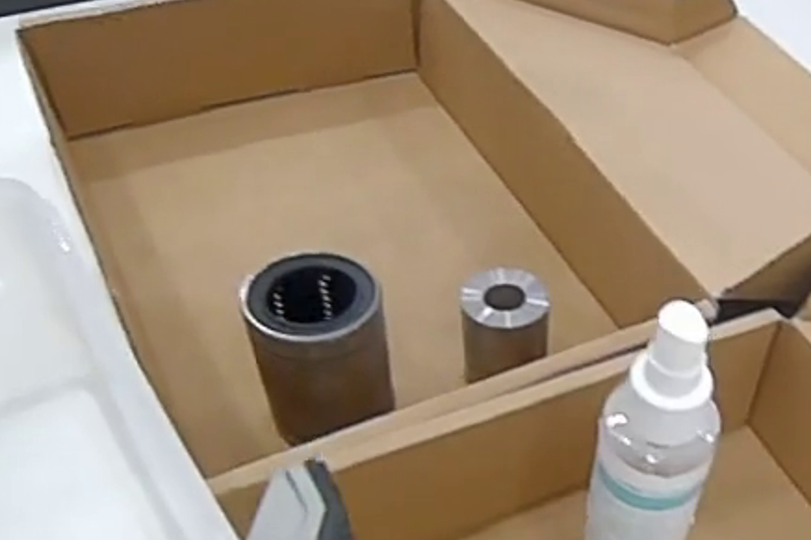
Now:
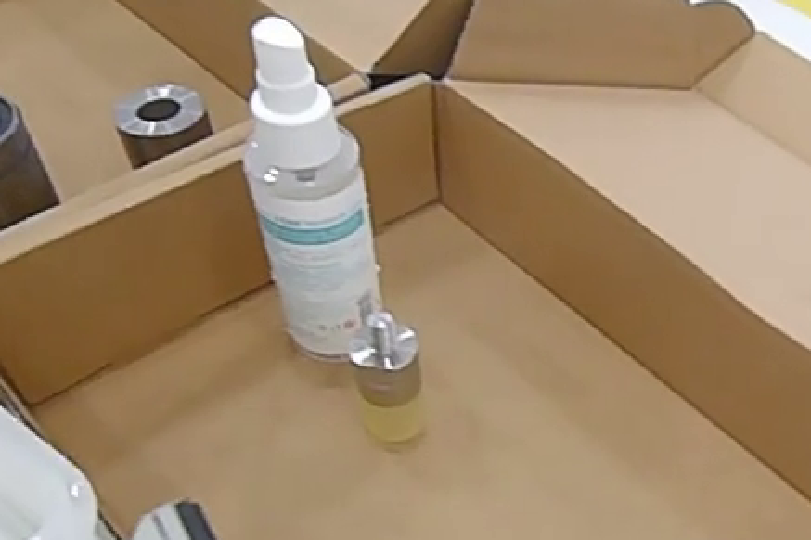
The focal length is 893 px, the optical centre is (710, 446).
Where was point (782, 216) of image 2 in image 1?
out of view
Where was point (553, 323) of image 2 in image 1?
out of view
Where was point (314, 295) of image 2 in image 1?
out of view
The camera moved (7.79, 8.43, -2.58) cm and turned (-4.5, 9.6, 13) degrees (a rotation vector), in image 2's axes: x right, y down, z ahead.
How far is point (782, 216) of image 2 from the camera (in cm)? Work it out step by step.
Match in image 1: out of view, so can't triangulate
Estimated depth ~ 44.7 cm
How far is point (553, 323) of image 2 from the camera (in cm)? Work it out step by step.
Match in image 1: out of view, so can't triangulate
Estimated depth ~ 42.2 cm
